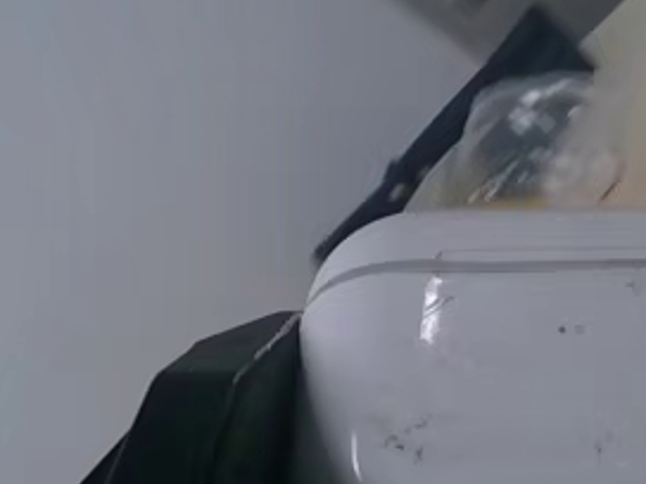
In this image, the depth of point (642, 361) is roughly 84 mm.
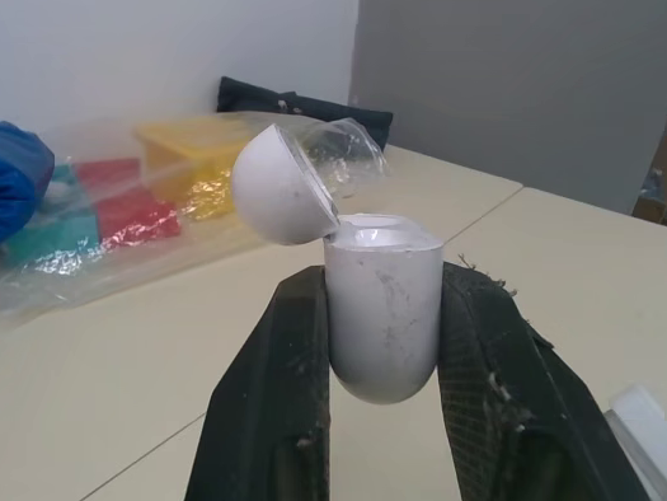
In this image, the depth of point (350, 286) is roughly 80 mm.
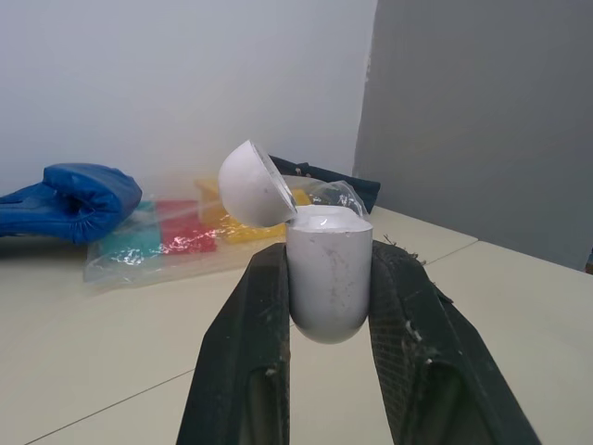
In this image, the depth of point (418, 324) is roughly 62 mm.
